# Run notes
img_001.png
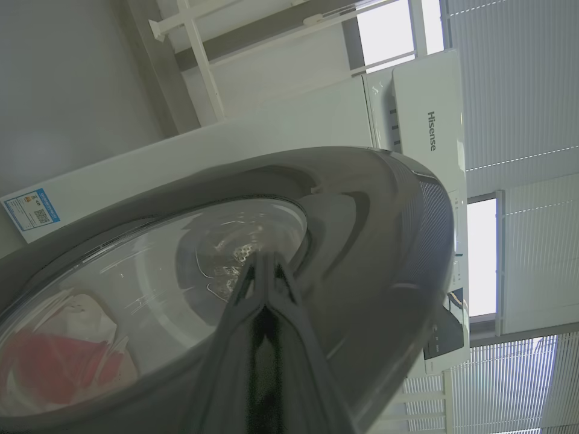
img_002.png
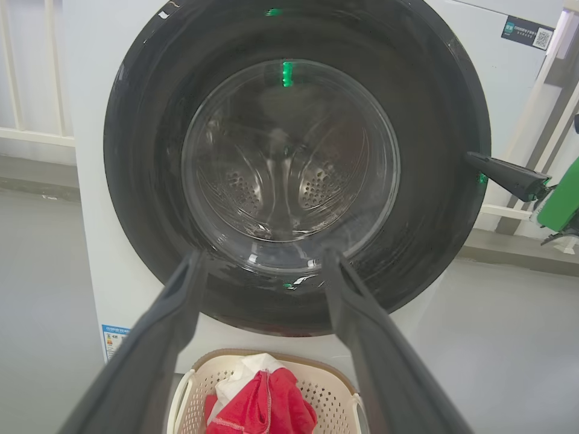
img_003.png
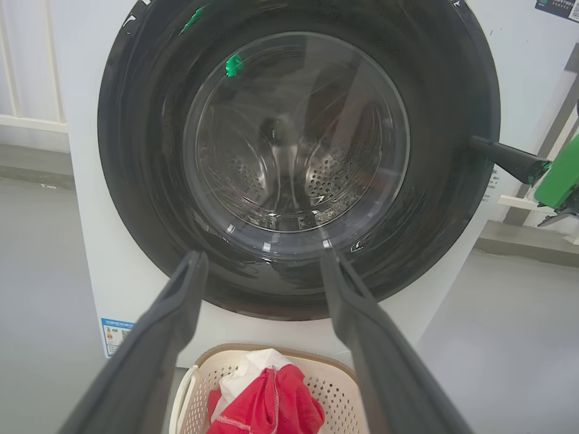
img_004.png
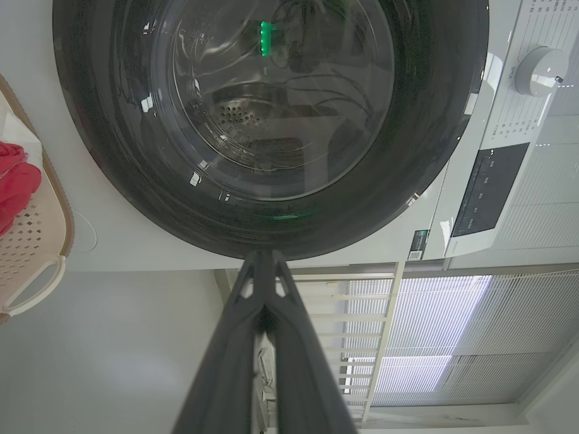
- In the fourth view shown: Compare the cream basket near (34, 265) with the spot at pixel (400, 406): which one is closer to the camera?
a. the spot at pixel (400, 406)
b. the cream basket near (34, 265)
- b
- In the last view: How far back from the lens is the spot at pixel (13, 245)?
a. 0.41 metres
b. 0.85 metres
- a
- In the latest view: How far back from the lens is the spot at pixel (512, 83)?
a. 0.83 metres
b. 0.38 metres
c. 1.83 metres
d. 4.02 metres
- b
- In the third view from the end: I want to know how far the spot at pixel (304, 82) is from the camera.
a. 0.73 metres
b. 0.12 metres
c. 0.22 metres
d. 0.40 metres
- d
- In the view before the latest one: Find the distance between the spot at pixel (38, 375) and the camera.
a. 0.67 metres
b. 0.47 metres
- b
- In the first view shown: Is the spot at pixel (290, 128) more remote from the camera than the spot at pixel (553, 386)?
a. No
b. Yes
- a
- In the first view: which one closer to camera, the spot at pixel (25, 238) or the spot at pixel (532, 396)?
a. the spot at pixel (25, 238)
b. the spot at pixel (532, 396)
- a
